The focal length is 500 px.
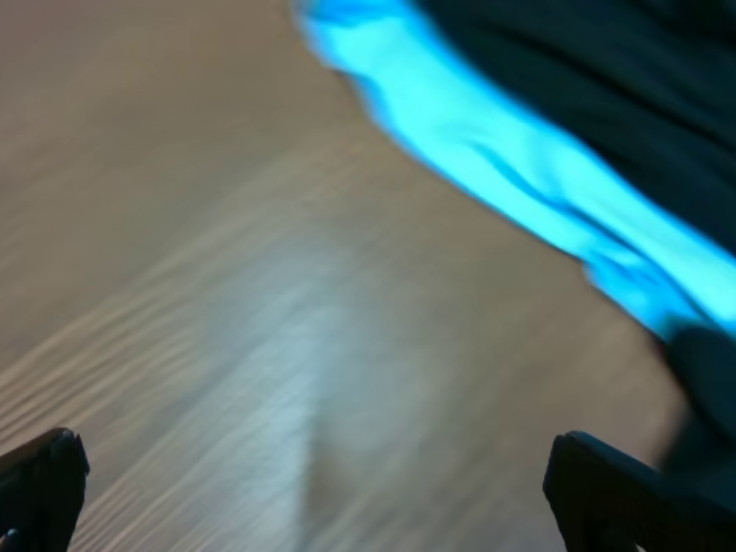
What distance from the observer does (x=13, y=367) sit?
0.259 meters

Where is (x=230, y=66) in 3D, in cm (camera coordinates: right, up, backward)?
(-8.8, 13.3, -30.8)

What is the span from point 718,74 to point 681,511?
30.9 cm

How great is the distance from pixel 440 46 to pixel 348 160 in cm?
9.3

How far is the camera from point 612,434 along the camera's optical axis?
9.74 inches

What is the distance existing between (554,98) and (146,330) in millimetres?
266

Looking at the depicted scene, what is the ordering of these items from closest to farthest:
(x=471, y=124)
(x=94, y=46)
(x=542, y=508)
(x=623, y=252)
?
(x=542, y=508) < (x=623, y=252) < (x=471, y=124) < (x=94, y=46)

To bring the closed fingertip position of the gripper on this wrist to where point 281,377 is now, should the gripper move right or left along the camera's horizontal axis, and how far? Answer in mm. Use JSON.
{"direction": "left", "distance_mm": 35}

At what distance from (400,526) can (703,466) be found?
0.141 metres

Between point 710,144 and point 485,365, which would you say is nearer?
point 485,365

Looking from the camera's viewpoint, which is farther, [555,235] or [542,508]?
[555,235]

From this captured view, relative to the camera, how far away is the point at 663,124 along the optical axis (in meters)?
0.289

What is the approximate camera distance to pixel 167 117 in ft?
0.984

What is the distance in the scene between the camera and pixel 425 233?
0.276m

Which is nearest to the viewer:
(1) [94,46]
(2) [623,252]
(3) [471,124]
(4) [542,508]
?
(4) [542,508]

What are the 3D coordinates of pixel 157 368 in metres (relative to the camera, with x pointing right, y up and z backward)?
(-0.114, -0.050, -0.258)

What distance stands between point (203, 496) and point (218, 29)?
283 millimetres

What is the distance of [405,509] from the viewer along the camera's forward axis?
0.784 ft

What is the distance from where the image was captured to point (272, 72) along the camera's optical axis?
30.6 centimetres

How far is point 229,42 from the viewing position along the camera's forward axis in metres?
0.313

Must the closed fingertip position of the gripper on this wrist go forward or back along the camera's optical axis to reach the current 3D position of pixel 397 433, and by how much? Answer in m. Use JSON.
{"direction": "forward", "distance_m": 0.154}

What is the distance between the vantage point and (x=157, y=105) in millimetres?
303

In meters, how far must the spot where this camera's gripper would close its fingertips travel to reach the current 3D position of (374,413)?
0.161

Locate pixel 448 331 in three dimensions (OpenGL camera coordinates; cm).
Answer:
(4.0, -2.9, -26.1)

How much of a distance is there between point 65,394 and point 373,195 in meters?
0.203

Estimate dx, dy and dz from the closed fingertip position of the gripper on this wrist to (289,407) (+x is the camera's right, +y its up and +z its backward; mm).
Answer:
(-31, -33, -158)

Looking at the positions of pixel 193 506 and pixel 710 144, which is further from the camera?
pixel 710 144
